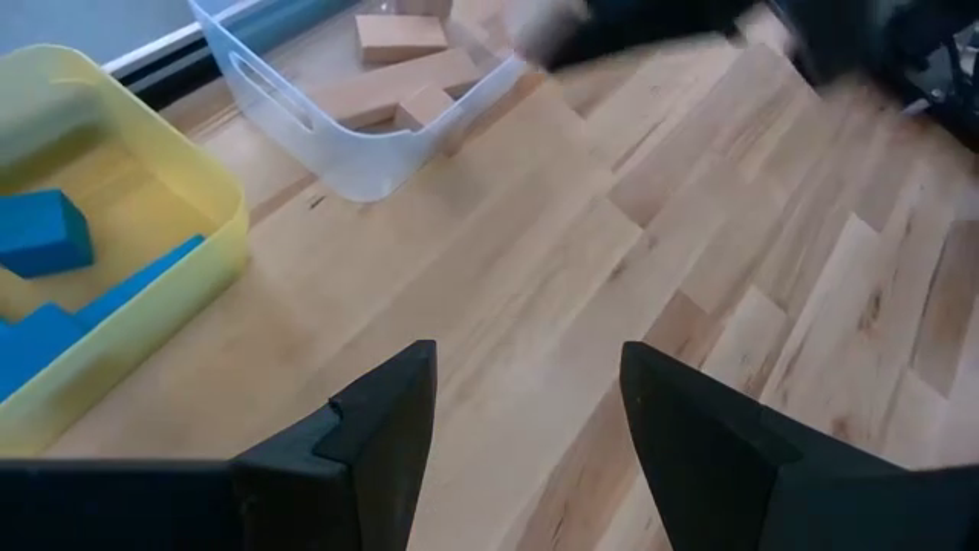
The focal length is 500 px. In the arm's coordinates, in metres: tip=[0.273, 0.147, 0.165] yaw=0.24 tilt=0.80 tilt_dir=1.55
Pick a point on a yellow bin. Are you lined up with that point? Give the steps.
Yellow bin: at (89, 146)
Spot straight below the gripper: (430, 445)
Offset right in the picture ≈ -0.198 m
Offset up in the picture ≈ 0.150 m
Picture right, in the arm's axes = (cos(yaw), sin(yaw)) = (cos(0.24), sin(0.24)) = (0.971, 0.238)
Picture up, in the arm's axes = (-sin(yaw), cos(yaw)) = (-0.238, 0.971)
Move = offset right × picture right + offset up × picture up = -0.198 × (0.971, 0.238) + 0.150 × (-0.238, 0.971) = (-0.228, 0.099) m
Target = tip + move = (0.273, 0.147) + (-0.228, 0.099) = (0.045, 0.246) m
Length of the move = √((-0.228)² + 0.099²) = 0.249 m
Lined up (within 0.02 m)? 0.249 ≥ 0.02, so no
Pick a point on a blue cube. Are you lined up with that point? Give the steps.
Blue cube: at (46, 244)
Spot straight below the gripper: (430, 445)
Offset right in the picture ≈ -0.185 m
Offset up in the picture ≈ 0.080 m
Picture right, in the arm's axes = (cos(yaw), sin(yaw)) = (cos(0.24), sin(0.24)) = (0.971, 0.238)
Picture up, in the arm's axes = (-sin(yaw), cos(yaw)) = (-0.238, 0.971)
Move = offset right × picture right + offset up × picture up = -0.185 × (0.971, 0.238) + 0.080 × (-0.238, 0.971) = (-0.199, 0.034) m
Target = tip + move = (0.273, 0.147) + (-0.199, 0.034) = (0.074, 0.181) m
Length of the move = √((-0.199)² + 0.034²) = 0.202 m
Lined up (within 0.02 m)? 0.202 ≥ 0.02, so no
